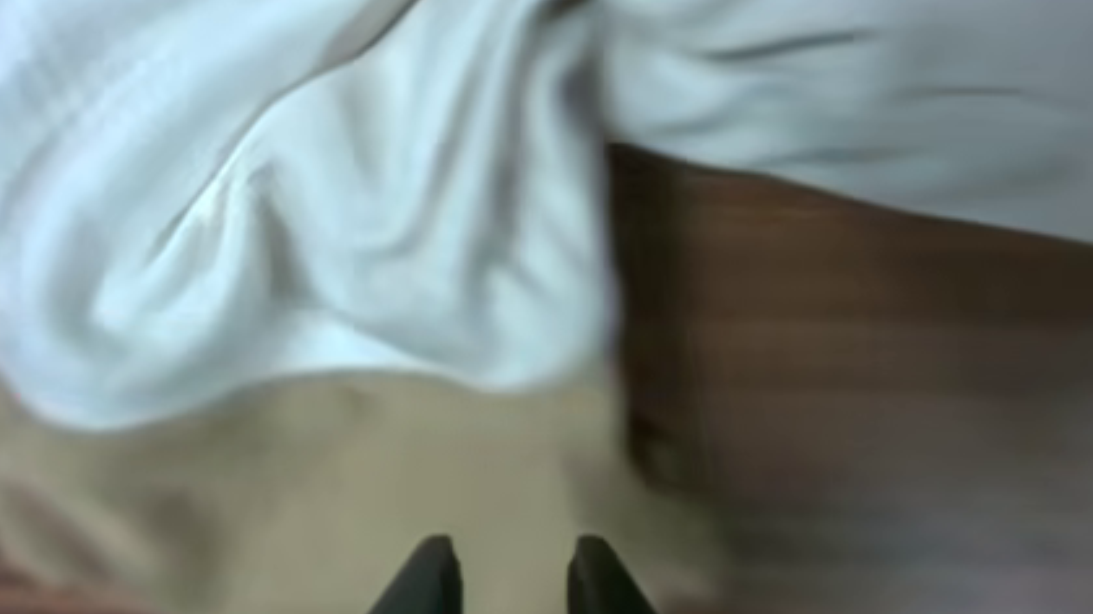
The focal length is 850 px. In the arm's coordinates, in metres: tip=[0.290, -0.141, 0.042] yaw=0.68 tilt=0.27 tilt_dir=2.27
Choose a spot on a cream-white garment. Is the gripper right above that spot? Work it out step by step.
Cream-white garment: pixel (985, 16)
Where the gripper would land: (519, 431)
Error right in the picture ≈ 0.069 m
Error up in the picture ≈ 0.066 m
Picture right, in the arm's axes = (cos(yaw), sin(yaw)) = (cos(0.68), sin(0.68)) = (0.778, 0.629)
Picture up, in the arm's axes = (-sin(yaw), cos(yaw)) = (-0.629, 0.778)
Move = error right × picture right + error up × picture up = 0.069 × (0.778, 0.629) + 0.066 × (-0.629, 0.778) = (0.012, 0.095) m
Goal = tip + move = (0.290, -0.141) + (0.012, 0.095) = (0.302, -0.046) m
Length of the move = √(0.012² + 0.095²) = 0.096 m
Lined up (within 0.02 m)? 0.096 ≥ 0.02, so no
